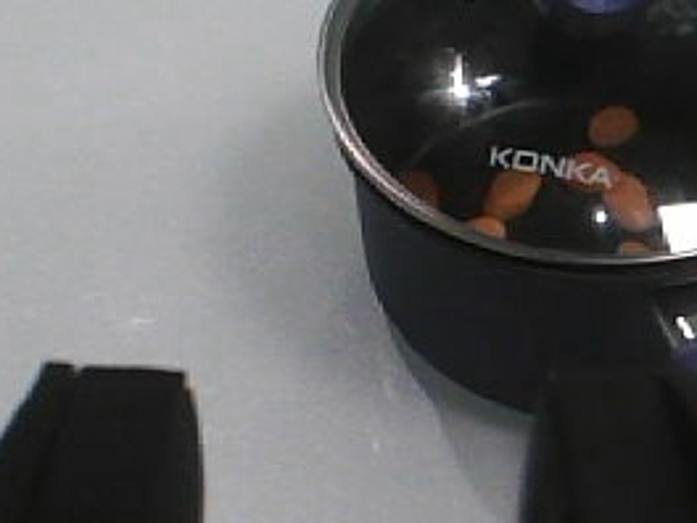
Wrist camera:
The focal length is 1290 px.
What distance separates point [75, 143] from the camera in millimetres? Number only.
540
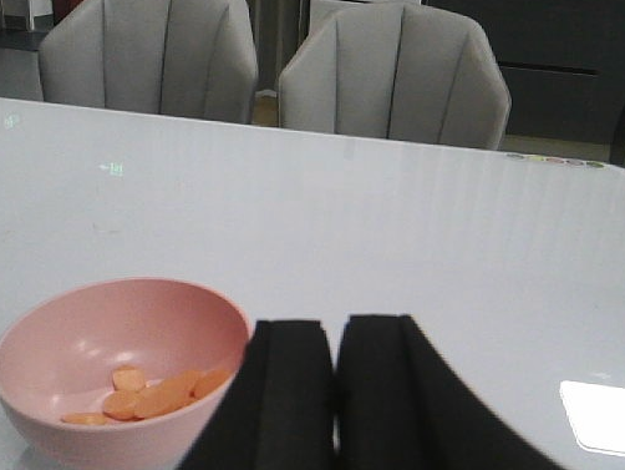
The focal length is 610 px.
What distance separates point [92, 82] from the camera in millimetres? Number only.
1371
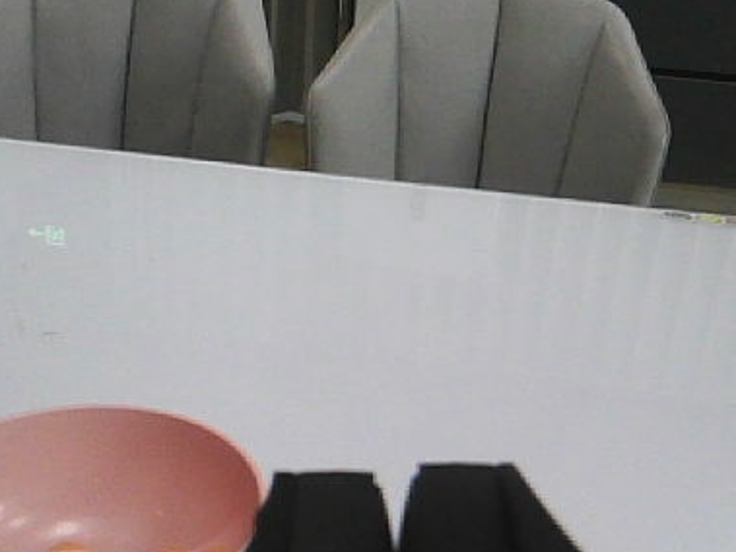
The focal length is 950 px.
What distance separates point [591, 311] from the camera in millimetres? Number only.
677
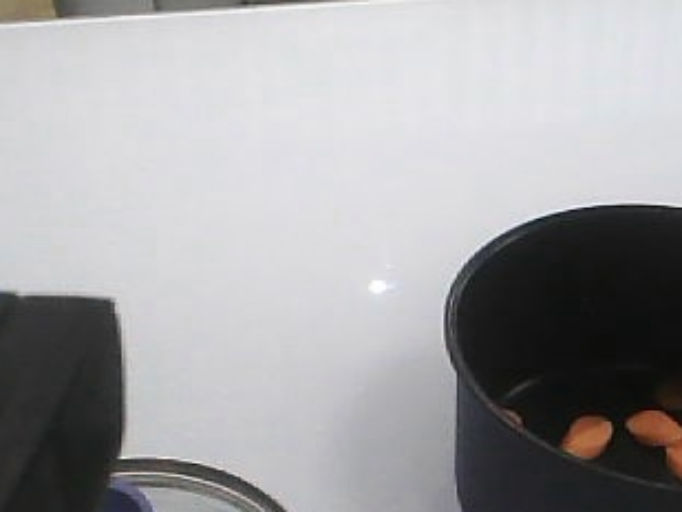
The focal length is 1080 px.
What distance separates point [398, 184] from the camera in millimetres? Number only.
670
